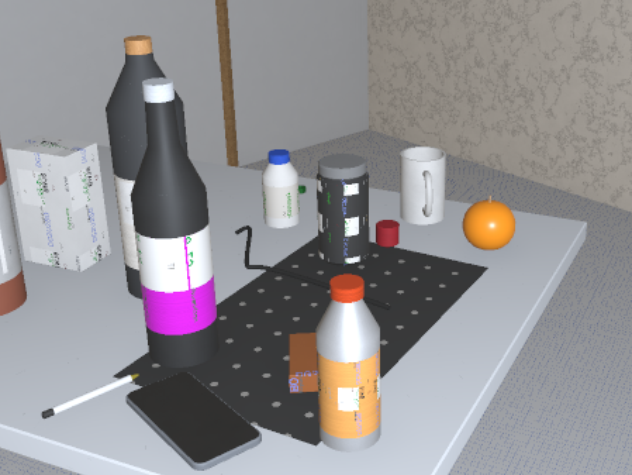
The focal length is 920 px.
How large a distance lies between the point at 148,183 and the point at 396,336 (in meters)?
0.324

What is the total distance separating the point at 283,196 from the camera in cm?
130.8

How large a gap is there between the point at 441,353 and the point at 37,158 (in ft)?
1.840

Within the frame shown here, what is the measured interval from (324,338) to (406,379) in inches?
6.90

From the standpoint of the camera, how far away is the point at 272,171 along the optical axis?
1302 millimetres

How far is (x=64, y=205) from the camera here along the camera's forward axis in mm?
1186

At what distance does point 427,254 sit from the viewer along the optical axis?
1229 millimetres

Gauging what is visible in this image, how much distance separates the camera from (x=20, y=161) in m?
1.191

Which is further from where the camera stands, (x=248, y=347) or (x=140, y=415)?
(x=248, y=347)

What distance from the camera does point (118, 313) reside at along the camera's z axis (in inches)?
43.84

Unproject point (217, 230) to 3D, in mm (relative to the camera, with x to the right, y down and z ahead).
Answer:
(-140, -10, 1328)

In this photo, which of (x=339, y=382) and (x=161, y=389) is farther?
(x=161, y=389)

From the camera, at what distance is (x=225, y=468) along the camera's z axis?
0.841m

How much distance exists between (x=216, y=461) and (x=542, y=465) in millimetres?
1586

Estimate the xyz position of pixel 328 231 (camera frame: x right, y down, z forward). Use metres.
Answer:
(0.017, -0.007, 1.188)

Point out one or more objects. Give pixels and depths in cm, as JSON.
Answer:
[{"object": "bottle", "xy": [173, 241], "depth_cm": 93.8}, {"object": "pen", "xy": [89, 396], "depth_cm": 94.6}]

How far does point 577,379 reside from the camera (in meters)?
2.578
